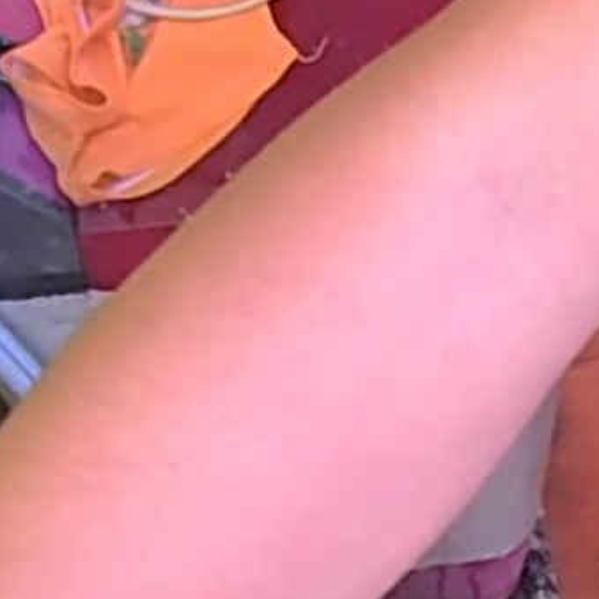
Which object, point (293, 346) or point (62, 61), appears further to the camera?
point (62, 61)

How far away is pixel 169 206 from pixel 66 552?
20.43 inches

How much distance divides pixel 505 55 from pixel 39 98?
1.785ft

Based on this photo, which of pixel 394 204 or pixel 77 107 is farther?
pixel 77 107

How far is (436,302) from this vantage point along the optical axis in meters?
0.236

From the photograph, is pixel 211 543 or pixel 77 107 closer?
pixel 211 543

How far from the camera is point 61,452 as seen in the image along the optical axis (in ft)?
0.770

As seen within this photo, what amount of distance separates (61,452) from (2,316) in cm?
57.3

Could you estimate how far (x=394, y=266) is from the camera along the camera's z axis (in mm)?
233

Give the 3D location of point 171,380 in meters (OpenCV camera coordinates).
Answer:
(-0.022, 0.014, 0.232)

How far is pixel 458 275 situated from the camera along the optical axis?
236 millimetres

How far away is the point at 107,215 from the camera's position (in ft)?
2.418

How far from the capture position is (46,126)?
753 mm

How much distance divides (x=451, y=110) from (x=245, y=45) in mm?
561

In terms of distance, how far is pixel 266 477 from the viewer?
0.765ft

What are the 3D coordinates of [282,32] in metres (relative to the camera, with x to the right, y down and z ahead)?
(-0.011, -0.162, 0.778)

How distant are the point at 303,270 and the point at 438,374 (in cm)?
3.3

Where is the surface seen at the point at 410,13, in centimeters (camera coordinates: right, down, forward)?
(6.9, -18.0, 80.1)

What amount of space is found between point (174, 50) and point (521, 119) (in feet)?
1.872

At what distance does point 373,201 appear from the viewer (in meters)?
0.232

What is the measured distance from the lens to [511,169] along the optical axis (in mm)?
232
